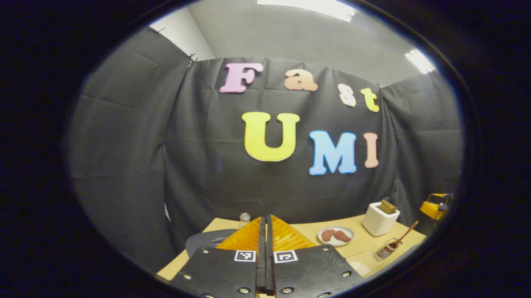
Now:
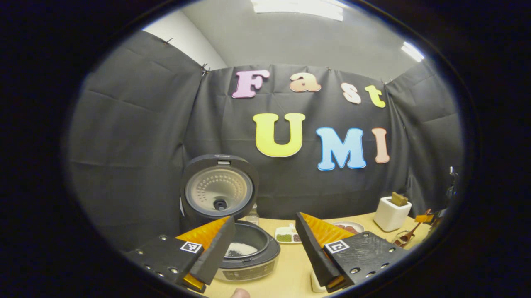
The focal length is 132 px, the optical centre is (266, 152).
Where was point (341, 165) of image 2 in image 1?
[332, 170]
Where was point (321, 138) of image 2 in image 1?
[314, 141]
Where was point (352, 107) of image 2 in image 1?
[347, 110]
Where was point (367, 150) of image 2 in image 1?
[358, 154]
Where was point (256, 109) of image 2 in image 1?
[246, 106]
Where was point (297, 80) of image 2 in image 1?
[292, 77]
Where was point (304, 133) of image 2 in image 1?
[297, 136]
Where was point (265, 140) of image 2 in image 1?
[255, 143]
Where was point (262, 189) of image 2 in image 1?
[251, 194]
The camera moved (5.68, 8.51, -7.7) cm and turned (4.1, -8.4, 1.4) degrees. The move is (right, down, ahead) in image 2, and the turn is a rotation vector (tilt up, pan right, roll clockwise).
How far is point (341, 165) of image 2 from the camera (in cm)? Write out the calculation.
Same point in image 1: (332, 170)
Lens distortion: too large to triangulate
Estimated depth ≈ 85.2 cm
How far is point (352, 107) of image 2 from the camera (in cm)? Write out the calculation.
Same point in image 1: (347, 110)
Lens distortion: too large to triangulate
Estimated depth ≈ 89.0 cm
